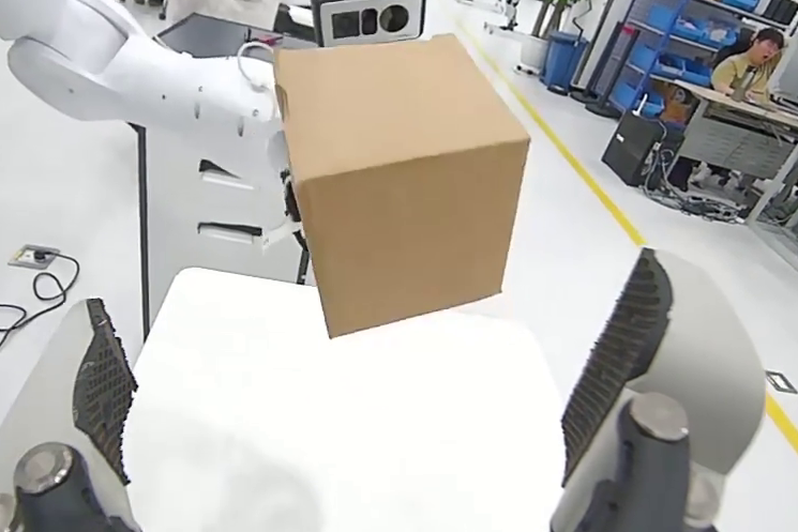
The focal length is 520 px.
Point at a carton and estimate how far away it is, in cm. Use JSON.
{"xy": [401, 181], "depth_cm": 17.7}
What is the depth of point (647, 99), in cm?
427.6
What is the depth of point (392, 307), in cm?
22.0
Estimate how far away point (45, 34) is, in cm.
46.6
